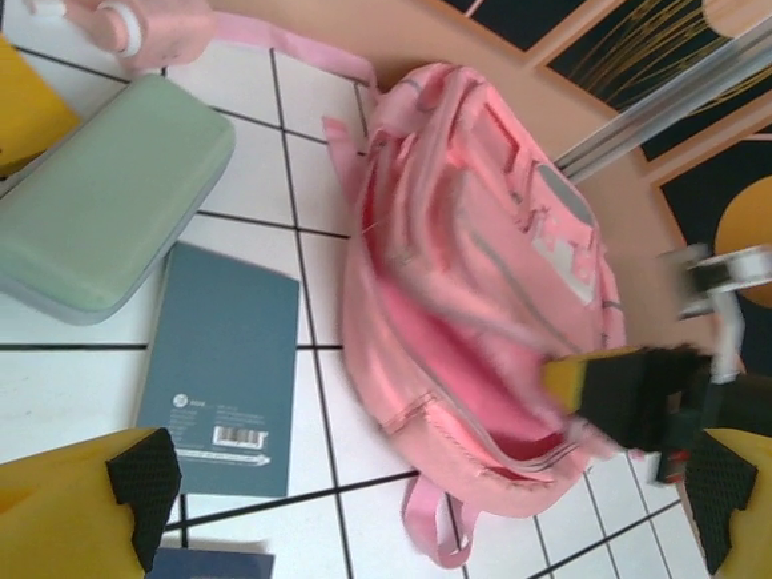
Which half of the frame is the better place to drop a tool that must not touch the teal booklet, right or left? right
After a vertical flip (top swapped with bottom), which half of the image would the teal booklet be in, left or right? left
